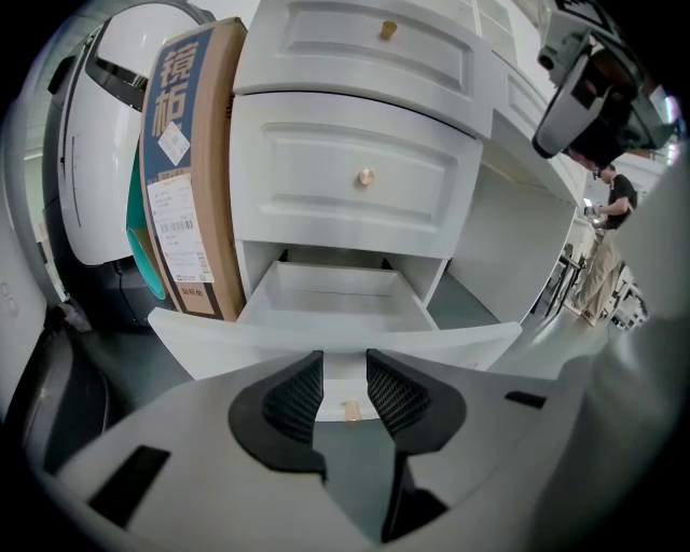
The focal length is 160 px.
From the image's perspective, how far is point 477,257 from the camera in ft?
2.592

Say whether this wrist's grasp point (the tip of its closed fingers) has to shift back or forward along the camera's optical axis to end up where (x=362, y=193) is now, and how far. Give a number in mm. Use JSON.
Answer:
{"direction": "forward", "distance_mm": 105}

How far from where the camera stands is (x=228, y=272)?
25.3 centimetres

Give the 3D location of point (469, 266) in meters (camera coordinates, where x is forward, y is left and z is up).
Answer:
(0.845, -0.757, 0.040)

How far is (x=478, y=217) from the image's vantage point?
30.43 inches

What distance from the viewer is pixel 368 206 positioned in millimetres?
225

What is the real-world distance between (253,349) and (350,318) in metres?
0.286

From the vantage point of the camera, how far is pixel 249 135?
159 millimetres

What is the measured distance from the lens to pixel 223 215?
0.216 m

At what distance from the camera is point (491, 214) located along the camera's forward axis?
0.682 metres

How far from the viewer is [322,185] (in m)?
0.206

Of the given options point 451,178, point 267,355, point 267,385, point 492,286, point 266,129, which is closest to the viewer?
point 267,385

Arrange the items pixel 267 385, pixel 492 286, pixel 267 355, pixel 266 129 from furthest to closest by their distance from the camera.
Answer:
pixel 492 286 → pixel 266 129 → pixel 267 355 → pixel 267 385

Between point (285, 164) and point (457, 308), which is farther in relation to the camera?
point (457, 308)

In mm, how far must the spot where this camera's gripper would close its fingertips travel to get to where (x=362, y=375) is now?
32

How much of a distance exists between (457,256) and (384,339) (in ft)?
3.647

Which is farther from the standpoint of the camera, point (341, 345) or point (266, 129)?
point (266, 129)

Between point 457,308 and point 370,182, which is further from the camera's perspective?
point 457,308

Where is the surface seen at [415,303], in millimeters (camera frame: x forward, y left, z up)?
(328, -152, -64)

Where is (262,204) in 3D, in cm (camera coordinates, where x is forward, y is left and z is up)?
(21.0, 11.8, 10.0)

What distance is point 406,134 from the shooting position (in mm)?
173

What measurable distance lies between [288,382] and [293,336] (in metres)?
0.046

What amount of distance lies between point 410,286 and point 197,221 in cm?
43.7

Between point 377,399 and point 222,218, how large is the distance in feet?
0.988

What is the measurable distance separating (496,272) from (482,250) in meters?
0.156

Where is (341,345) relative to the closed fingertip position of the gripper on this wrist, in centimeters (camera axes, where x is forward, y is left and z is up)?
(0.3, 1.0, 0.1)

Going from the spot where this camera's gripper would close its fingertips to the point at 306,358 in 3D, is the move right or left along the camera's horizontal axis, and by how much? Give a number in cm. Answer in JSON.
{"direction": "left", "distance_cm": 3.2}
